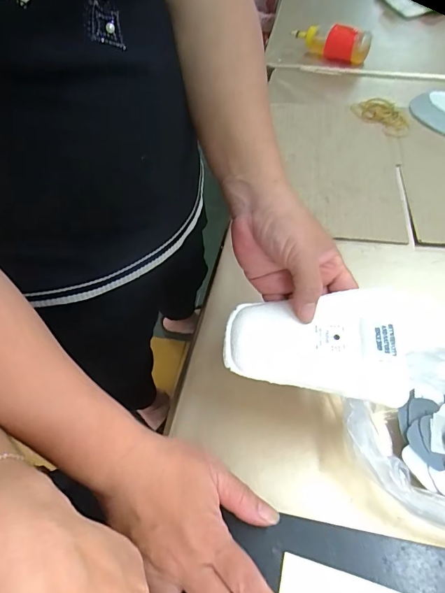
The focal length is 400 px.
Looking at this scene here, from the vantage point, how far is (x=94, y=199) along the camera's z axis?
0.324 metres

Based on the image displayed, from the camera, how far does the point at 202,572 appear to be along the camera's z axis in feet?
0.838

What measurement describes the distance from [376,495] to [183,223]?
1.024 ft

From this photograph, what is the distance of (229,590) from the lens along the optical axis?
25.2cm

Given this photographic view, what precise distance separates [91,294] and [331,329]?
0.767 ft

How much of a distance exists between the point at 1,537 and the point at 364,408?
0.278m

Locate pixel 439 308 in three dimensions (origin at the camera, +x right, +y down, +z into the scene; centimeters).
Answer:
(23.1, 1.2, 42.7)

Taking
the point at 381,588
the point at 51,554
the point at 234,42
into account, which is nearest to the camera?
the point at 51,554

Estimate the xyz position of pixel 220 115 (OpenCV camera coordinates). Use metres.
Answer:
(-0.002, -0.151, 0.334)

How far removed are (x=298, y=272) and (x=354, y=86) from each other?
0.547 meters

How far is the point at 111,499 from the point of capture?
267 millimetres

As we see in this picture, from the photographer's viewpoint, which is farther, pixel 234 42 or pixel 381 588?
pixel 234 42

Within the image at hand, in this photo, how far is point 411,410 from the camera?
35.0cm

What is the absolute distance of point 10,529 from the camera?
0.178 metres

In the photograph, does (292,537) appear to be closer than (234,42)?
Yes

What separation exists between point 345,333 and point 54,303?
0.272 metres

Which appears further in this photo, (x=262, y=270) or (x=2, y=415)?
(x=262, y=270)

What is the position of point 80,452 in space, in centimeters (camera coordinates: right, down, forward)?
(-9.1, 10.0, 25.6)

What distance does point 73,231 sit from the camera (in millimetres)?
341

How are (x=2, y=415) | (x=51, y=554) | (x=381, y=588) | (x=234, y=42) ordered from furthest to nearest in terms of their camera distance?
(x=234, y=42) → (x=381, y=588) → (x=2, y=415) → (x=51, y=554)

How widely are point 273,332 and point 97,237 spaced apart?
0.577 feet

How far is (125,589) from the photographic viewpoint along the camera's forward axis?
195 millimetres

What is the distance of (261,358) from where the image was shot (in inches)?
12.17
